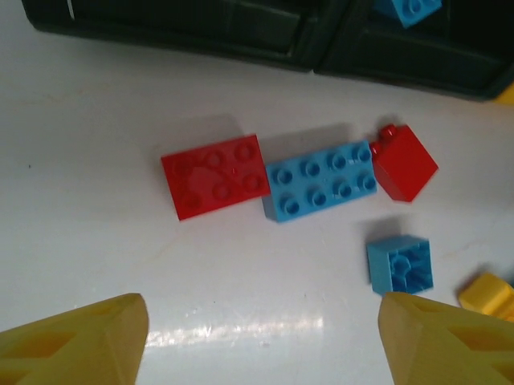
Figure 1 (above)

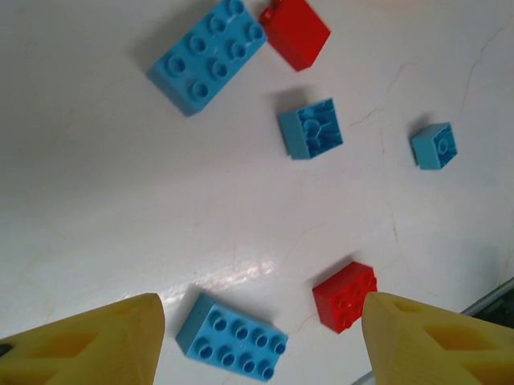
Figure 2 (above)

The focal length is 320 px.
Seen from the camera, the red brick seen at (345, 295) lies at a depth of 22.9 centimeters.
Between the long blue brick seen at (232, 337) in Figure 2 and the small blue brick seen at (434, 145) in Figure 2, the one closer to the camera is the long blue brick.
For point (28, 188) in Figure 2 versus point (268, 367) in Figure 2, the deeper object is point (268, 367) in Figure 2.
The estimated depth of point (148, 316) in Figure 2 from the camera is 8.4 centimeters.
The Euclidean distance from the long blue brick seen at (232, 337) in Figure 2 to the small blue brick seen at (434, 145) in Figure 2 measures 22.2 centimeters.
